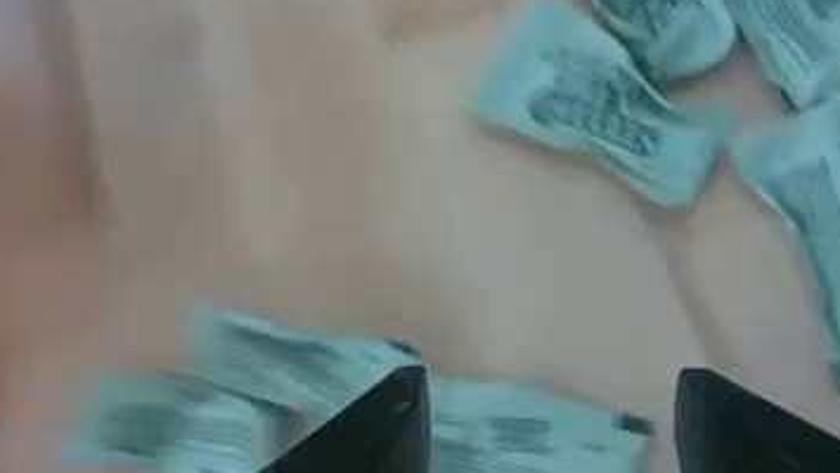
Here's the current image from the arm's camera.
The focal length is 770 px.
<question>Vertical offset of the long packet at (805, 162) w.r.t. gripper axis, gripper frame. In centimeters, please.</question>
<answer>up 2.0 cm</answer>
<question>is the long packet at (805, 162) left of the jaws
[a] No [b] Yes</question>
<answer>a</answer>
<question>How far must the end effector move forward until its tips are level with the long packet at (805, 162)?
[a] 4.0 cm [b] 6.9 cm [c] 12.0 cm [d] 21.0 cm</question>
<answer>b</answer>
